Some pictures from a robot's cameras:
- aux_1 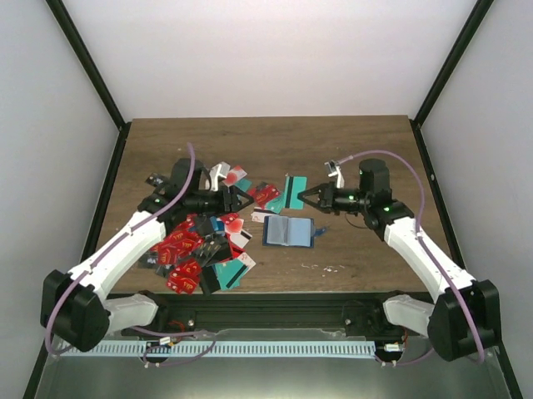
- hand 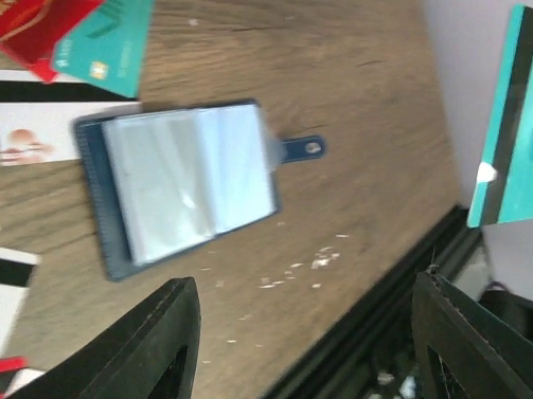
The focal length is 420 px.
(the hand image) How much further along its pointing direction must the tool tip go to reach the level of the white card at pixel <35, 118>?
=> 15.3 cm
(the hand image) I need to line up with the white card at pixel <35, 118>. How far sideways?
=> left: 15.7 cm
